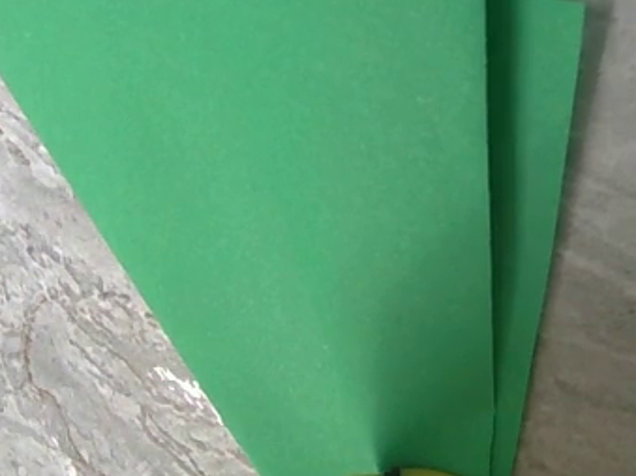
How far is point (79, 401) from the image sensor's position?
0.131 meters

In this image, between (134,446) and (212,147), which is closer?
(212,147)

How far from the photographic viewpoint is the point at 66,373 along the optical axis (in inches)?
5.13

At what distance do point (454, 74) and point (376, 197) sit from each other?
16 millimetres

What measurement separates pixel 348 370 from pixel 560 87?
0.042 metres

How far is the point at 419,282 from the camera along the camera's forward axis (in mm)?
79

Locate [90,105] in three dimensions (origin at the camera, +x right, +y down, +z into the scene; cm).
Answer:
(-3.1, -1.8, 10.2)

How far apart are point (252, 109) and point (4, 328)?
0.078m

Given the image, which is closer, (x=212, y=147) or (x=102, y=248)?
(x=212, y=147)

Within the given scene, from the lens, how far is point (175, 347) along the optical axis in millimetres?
111

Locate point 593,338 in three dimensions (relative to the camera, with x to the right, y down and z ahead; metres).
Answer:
(0.028, 0.010, 0.072)

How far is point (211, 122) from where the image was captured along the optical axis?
0.089 meters

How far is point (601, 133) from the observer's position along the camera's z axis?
6.6cm

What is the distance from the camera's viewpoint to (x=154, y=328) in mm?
112

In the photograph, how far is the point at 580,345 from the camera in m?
0.073

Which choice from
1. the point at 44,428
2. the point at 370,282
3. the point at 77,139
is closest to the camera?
the point at 370,282

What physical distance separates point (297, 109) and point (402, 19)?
0.017 metres
